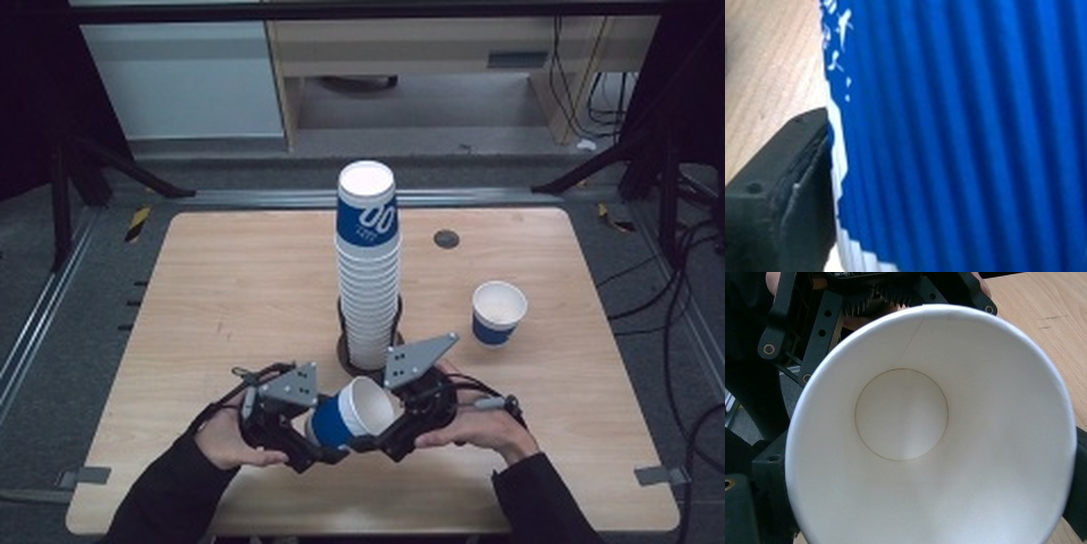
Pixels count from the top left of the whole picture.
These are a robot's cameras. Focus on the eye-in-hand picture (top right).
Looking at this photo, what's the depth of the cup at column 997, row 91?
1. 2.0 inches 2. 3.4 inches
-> 1
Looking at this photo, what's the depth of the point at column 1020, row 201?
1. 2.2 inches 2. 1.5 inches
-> 1
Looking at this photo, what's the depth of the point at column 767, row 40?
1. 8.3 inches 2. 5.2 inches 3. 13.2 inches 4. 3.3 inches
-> 1
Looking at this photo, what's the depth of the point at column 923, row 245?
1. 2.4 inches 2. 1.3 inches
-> 1
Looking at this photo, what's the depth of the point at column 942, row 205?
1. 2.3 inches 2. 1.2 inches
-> 1
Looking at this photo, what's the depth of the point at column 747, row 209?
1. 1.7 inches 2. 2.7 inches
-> 2
